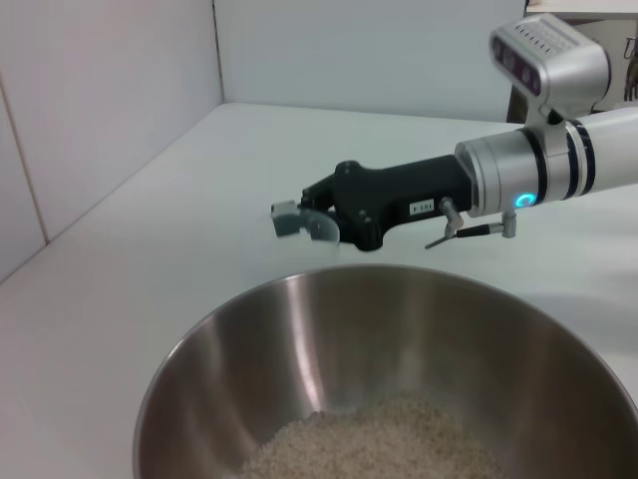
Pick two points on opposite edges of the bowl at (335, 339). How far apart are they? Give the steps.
True size ≈ 23.5 cm
Edge pixels: (158, 372), (610, 372)
Size in the image = 610 - 158 = 452 px
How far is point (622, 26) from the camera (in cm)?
145.7
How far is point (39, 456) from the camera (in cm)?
36.2
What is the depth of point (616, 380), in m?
0.313
